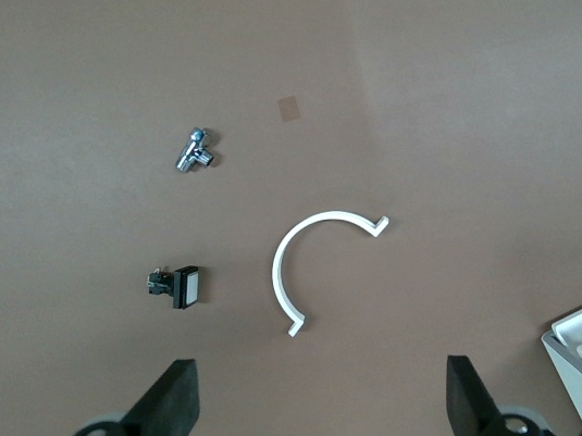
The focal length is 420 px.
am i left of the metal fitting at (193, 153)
no

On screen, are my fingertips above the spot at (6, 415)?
Yes.

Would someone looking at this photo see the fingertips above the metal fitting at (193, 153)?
No.

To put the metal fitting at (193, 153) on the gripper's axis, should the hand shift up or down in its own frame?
Move the gripper up.

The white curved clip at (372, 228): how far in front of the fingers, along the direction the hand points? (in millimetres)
That'd be 376 mm.

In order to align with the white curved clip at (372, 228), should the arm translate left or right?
Hmm, right.

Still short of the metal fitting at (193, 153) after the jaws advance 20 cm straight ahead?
yes

